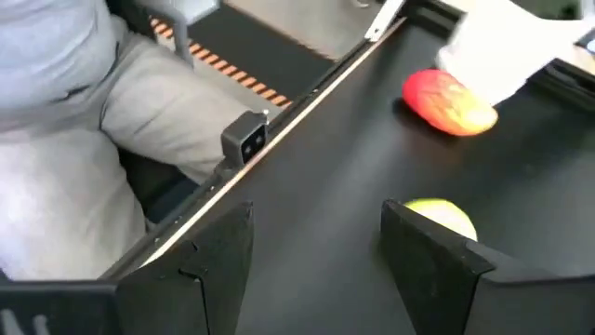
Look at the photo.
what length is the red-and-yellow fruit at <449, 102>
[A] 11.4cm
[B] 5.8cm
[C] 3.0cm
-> A
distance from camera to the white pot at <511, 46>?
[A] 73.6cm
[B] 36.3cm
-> B
